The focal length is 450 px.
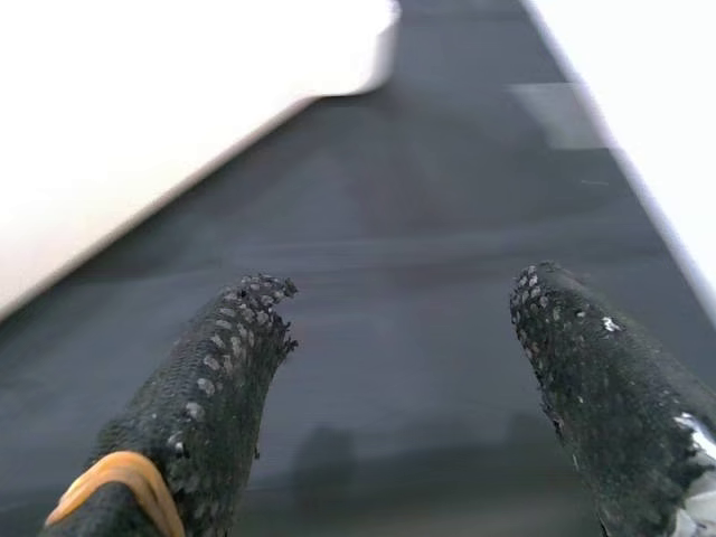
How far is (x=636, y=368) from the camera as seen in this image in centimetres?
6.4

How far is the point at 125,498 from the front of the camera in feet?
0.177

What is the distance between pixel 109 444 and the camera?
0.058m

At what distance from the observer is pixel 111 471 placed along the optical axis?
0.055 metres

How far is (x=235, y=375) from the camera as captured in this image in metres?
0.072

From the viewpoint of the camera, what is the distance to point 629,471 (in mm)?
64

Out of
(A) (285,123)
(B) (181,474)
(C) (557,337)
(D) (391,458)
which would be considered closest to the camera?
(B) (181,474)

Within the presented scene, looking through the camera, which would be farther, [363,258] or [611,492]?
[363,258]

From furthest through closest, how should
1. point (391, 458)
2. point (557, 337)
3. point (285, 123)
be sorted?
1. point (285, 123)
2. point (391, 458)
3. point (557, 337)

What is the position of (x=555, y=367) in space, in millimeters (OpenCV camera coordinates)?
(35, 19, 80)

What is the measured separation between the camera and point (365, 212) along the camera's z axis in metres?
0.238

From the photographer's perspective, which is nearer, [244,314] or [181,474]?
[181,474]

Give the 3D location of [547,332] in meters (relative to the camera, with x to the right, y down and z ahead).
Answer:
(0.035, 0.013, 0.084)

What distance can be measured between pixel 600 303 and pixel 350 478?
5.10 inches

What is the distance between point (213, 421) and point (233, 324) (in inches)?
0.72

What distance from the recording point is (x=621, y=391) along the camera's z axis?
0.065 m

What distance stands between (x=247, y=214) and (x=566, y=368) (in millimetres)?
186

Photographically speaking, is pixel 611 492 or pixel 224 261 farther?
pixel 224 261

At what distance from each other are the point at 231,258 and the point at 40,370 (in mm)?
91

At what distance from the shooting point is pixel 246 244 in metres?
0.223

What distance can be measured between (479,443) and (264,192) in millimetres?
159

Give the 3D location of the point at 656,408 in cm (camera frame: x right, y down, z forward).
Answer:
(4.0, 2.0, 6.0)

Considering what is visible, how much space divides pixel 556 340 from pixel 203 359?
6.1 cm
